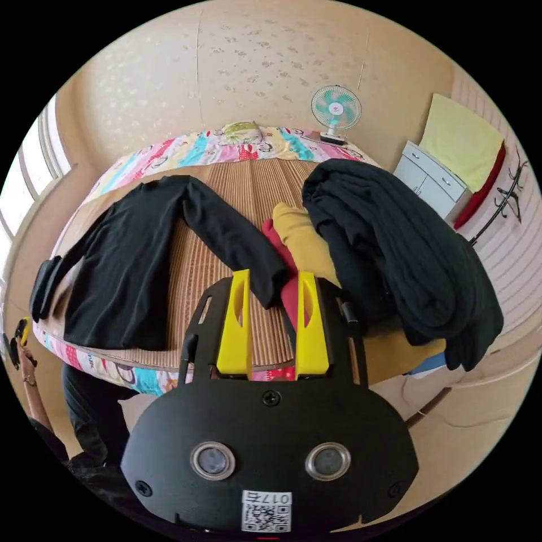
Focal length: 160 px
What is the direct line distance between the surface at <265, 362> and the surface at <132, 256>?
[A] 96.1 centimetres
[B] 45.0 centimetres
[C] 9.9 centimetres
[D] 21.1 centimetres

[B]

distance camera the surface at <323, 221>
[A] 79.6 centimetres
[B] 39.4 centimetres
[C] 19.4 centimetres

[C]

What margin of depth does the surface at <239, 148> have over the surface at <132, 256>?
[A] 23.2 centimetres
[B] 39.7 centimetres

[B]

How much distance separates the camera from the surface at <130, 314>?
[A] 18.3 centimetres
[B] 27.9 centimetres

[B]

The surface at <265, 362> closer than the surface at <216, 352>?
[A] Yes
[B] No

[B]

